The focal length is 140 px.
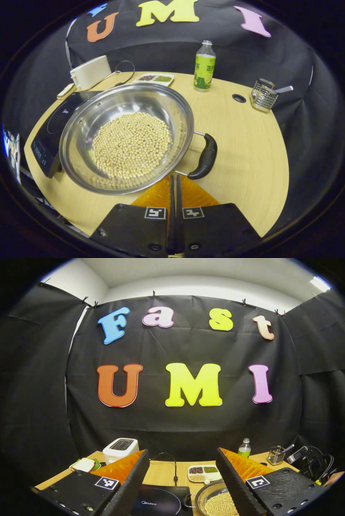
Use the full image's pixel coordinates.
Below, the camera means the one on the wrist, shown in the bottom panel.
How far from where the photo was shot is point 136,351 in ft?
2.625

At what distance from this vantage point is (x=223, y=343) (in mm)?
827

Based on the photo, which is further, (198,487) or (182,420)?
(182,420)

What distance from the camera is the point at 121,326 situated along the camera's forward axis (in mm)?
808

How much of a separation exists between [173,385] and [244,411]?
470mm

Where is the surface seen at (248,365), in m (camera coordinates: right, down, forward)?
(0.504, -0.173, 0.772)

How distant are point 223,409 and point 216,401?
2.74 inches

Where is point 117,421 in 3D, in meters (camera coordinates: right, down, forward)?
(-0.347, 0.234, 0.747)

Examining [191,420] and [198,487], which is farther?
[191,420]

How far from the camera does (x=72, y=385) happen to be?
745mm

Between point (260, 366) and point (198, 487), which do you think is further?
point (260, 366)

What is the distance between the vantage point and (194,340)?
0.820 meters

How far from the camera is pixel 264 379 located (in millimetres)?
721

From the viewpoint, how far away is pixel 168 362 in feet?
2.636

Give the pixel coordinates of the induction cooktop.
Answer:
(163,508)

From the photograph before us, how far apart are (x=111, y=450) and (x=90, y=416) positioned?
1.370 ft

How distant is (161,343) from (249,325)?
0.717 meters

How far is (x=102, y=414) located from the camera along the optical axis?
74.7 centimetres

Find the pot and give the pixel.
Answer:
[211, 503]
